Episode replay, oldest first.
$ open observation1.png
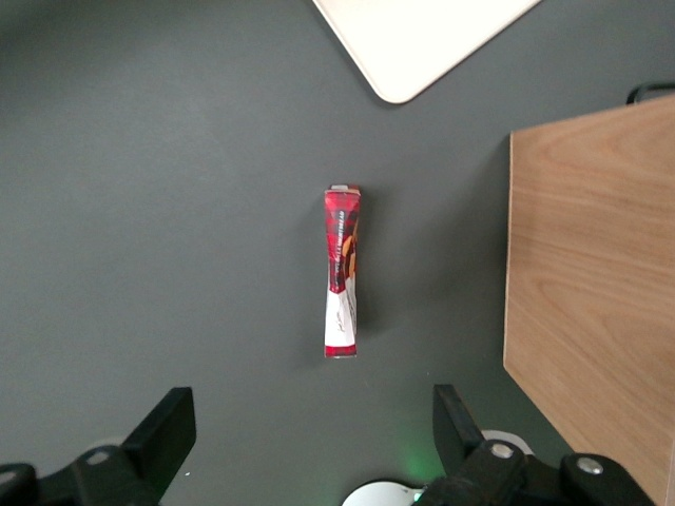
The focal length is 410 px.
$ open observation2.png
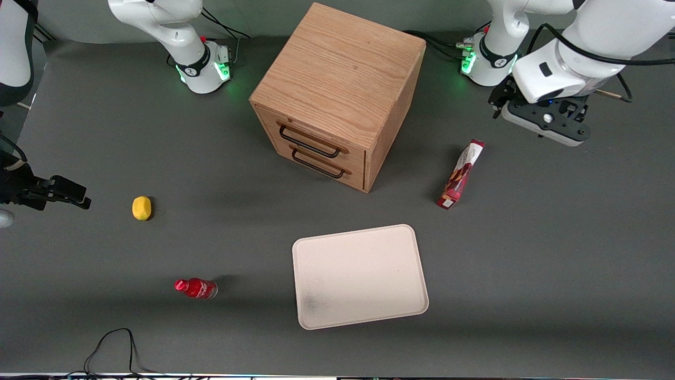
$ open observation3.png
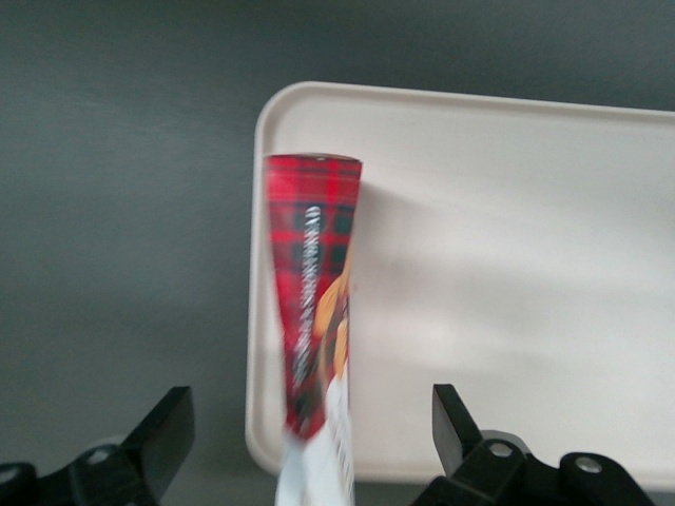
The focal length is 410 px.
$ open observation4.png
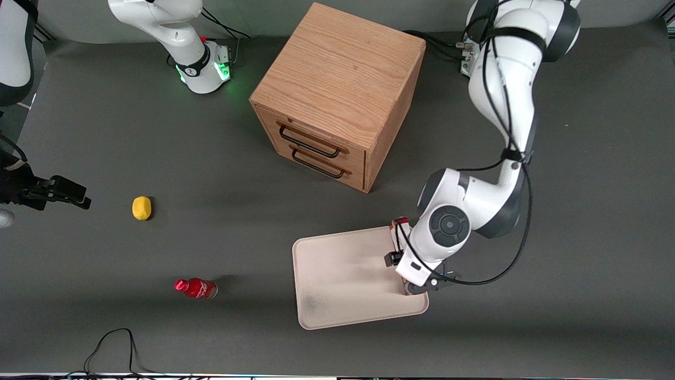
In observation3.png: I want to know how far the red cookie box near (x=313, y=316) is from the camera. Its depth is about 16.7 cm.
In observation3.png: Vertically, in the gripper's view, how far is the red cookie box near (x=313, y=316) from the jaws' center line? About 2.8 cm up.
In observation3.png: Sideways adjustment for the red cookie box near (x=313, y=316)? Just about 0.1 cm right.
